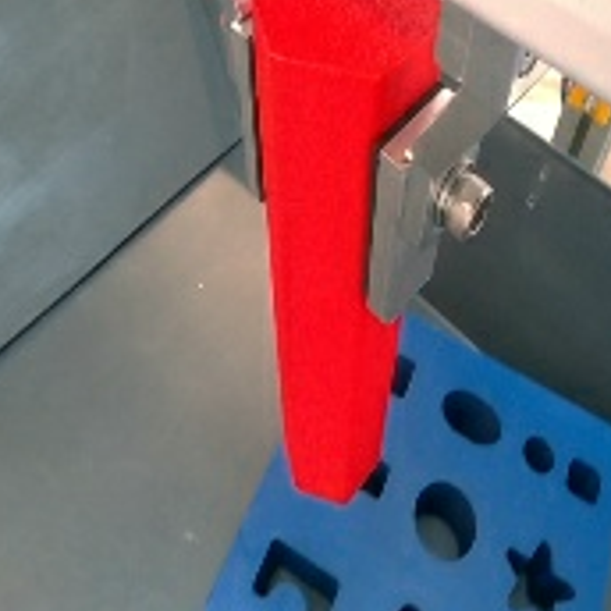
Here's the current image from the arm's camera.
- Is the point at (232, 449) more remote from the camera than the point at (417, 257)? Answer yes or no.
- Yes.
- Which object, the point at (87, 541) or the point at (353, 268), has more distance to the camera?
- The point at (87, 541).
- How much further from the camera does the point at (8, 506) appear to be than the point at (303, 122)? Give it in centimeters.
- Approx. 31.1 centimeters.
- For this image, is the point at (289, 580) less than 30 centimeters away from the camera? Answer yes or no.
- No.
